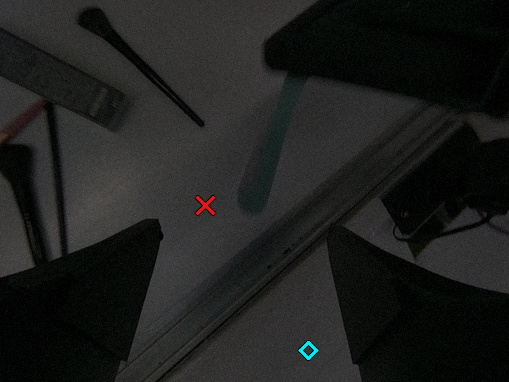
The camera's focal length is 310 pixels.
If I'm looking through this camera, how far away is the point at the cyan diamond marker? The picture puts the point at the cyan diamond marker at a depth of 434mm.
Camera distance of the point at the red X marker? From the viewpoint of this photo, the point at the red X marker is 387mm away.
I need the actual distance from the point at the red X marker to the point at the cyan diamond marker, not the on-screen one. In the real scene, the point at the red X marker and the point at the cyan diamond marker are separated by 251mm, point to point.
